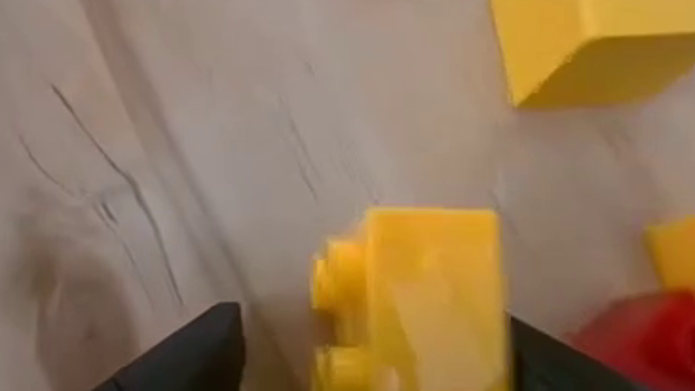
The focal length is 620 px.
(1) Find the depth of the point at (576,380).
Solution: 0.076 m
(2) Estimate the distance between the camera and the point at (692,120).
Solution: 0.136 m
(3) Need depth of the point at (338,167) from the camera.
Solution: 0.118 m
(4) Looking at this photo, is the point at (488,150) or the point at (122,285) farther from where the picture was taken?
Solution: the point at (488,150)
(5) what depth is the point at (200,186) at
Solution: 0.113 m
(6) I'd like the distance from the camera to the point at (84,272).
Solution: 0.105 m
